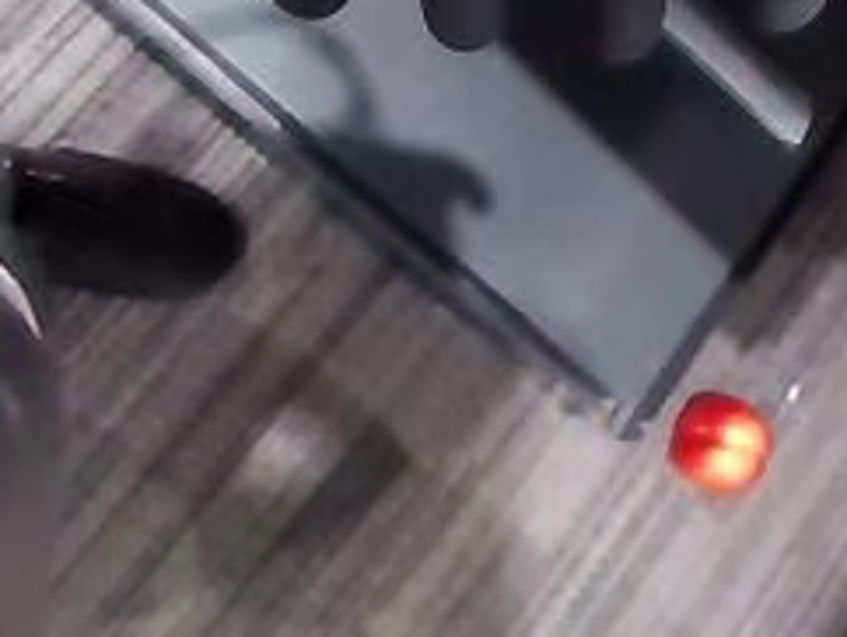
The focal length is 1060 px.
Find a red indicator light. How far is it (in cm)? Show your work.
Position in the image: (726, 439)
Opposite edges: (674, 421), (764, 466)
Size in pixels = √((764 − 674)² + (466 − 421)²) = 101 px
Real size ≈ 5.8 cm
Depth = focal length × real size ÷ size in pixels = 1060 × 5.8 ÷ 101 = 60.9 cm
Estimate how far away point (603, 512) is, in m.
0.637
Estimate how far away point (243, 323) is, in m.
0.565
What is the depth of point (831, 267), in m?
0.693
